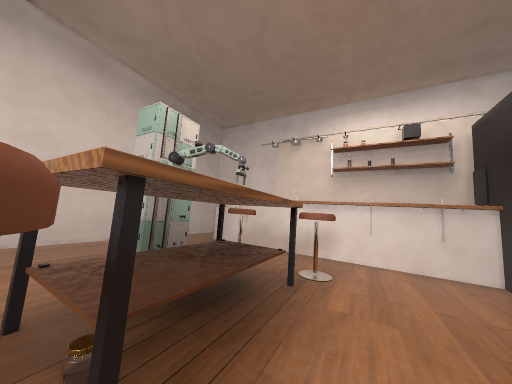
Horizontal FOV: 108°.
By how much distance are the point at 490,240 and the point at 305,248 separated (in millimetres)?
2141

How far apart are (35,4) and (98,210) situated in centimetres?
289.1

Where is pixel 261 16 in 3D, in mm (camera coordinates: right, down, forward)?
(72, -2292, 2445)

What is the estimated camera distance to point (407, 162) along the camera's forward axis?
3257mm

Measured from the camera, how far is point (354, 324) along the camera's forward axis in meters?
1.174

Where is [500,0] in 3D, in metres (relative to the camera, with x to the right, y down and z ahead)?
(2.740, -2.146, 2.098)

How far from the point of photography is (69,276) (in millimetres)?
840

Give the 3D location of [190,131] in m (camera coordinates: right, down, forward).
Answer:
(-0.792, -0.731, 2.264)

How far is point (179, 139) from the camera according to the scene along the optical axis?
2.133 m

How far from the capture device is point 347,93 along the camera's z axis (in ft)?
12.551

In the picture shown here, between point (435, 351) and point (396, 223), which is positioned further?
point (396, 223)

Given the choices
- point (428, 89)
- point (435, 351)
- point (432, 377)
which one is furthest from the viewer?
point (428, 89)

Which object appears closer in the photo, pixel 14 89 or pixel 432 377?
pixel 432 377

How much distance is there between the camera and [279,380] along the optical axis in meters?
0.741

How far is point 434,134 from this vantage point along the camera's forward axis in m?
3.129

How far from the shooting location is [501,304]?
165.0cm

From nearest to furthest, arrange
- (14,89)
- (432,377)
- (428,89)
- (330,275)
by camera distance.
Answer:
1. (432,377)
2. (330,275)
3. (14,89)
4. (428,89)

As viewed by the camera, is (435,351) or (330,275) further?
(330,275)

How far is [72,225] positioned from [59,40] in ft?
8.894

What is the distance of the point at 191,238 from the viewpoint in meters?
4.106

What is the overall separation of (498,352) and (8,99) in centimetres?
499.1

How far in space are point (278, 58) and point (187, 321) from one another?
3.645 meters

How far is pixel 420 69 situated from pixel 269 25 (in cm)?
261.7
